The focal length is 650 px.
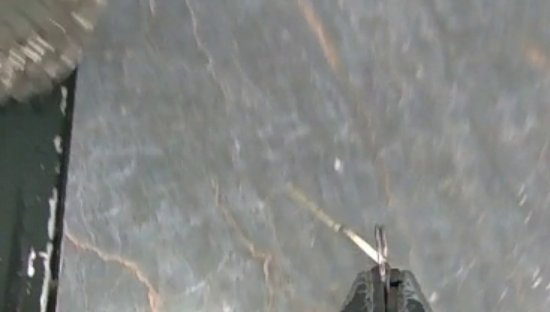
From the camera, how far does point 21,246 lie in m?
0.370

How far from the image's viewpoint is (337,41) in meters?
0.476

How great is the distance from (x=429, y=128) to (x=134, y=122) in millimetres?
194

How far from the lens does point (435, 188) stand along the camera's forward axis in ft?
1.387

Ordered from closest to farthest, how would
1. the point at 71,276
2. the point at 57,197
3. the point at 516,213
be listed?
the point at 71,276 < the point at 57,197 < the point at 516,213

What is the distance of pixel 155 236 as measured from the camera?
0.383 m

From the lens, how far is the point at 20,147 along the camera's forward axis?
1.309 feet

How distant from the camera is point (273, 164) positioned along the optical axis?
41.7 centimetres

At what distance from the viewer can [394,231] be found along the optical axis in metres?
0.403

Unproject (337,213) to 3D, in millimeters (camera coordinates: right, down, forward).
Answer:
(40, 36, 404)

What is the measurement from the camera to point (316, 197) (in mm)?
408

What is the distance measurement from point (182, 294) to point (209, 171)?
7.9 centimetres

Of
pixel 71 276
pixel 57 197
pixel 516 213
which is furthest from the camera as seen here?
pixel 516 213

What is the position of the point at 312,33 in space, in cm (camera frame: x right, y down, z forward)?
(2.9, -8.7, 47.7)

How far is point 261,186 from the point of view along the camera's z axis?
40.8 centimetres

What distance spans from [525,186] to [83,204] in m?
0.284

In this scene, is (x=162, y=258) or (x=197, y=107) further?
(x=197, y=107)

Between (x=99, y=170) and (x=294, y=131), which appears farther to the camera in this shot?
(x=294, y=131)

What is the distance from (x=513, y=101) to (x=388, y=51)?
0.331 ft

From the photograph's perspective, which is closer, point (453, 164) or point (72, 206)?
point (72, 206)

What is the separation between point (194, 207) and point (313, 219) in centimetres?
7.1

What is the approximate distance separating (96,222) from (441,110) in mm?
240

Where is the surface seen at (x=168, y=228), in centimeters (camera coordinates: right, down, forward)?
(-5.9, 4.2, 38.6)
